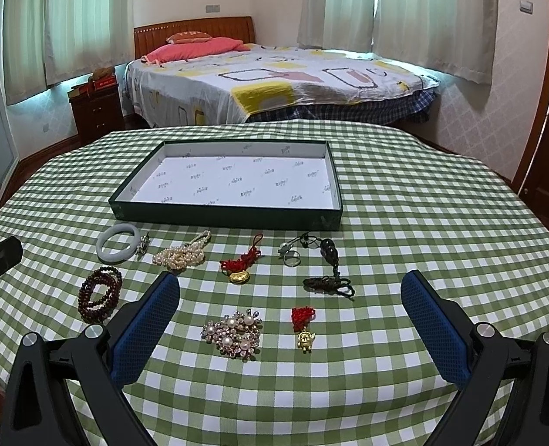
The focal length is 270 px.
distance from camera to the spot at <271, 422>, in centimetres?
17.2 cm
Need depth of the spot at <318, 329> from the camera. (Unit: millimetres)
236 mm
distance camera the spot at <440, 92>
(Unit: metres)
1.363 m
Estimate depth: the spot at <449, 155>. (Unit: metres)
0.522 m
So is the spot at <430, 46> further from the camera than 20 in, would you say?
yep
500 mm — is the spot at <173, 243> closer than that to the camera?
yep
